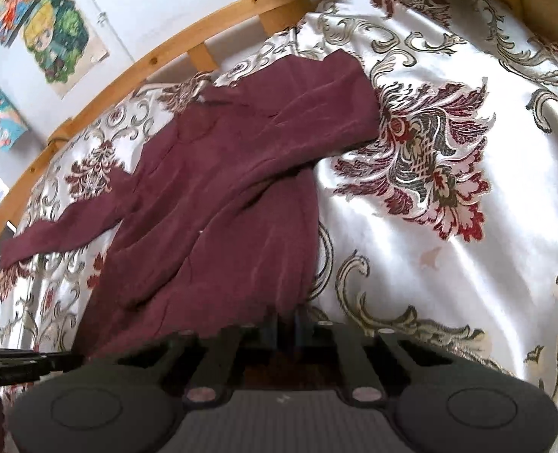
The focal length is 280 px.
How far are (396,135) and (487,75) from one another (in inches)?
3.96

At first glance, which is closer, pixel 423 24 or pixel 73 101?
pixel 423 24

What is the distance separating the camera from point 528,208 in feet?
0.363

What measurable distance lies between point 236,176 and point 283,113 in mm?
95

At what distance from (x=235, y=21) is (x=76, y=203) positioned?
0.511 metres

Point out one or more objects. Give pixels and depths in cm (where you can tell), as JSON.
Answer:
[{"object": "bedspread", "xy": [451, 247], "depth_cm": 15.1}, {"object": "garment", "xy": [213, 194]}]

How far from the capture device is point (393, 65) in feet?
0.885

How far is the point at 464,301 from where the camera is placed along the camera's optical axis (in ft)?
0.416

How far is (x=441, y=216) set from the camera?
17.0cm

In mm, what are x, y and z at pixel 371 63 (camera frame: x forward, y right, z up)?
(294, 109, 201)

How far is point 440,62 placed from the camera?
0.743 feet

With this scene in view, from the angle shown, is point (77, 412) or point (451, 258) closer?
point (77, 412)

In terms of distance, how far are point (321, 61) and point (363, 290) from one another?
1.055ft

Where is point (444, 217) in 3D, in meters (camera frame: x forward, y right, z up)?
(0.166, 0.109, 0.008)

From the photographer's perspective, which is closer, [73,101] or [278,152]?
[278,152]

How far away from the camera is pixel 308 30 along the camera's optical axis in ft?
1.364

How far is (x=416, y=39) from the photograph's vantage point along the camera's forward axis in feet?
0.861

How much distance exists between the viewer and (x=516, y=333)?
0.100 metres
